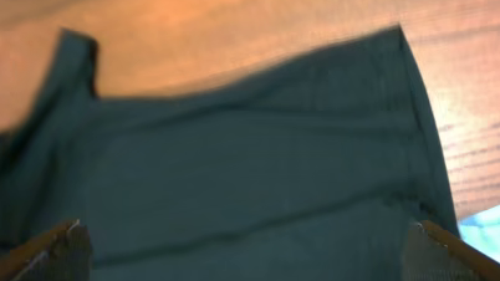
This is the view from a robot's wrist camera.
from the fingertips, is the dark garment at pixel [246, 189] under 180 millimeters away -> no
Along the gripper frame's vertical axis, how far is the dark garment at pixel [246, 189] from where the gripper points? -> down by 194 millimeters
